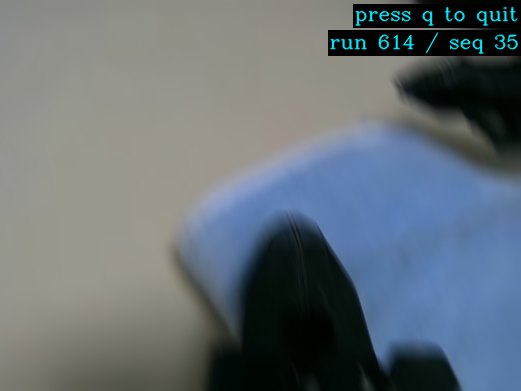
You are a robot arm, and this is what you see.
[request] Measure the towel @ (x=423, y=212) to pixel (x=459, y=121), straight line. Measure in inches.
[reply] About 6.2 in.
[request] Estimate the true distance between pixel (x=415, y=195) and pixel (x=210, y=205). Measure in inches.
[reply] Estimated: 4.4 in.
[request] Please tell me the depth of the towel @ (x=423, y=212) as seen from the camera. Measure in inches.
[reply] About 6.6 in from the camera.
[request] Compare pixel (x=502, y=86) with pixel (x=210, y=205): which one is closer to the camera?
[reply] Pixel (x=210, y=205).
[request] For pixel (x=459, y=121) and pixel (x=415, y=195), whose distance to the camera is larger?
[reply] The more distant is pixel (x=459, y=121).
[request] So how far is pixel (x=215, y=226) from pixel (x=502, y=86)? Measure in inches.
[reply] I get 6.9 in.
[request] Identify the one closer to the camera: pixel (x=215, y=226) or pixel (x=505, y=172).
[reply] Pixel (x=215, y=226), by the look of it.
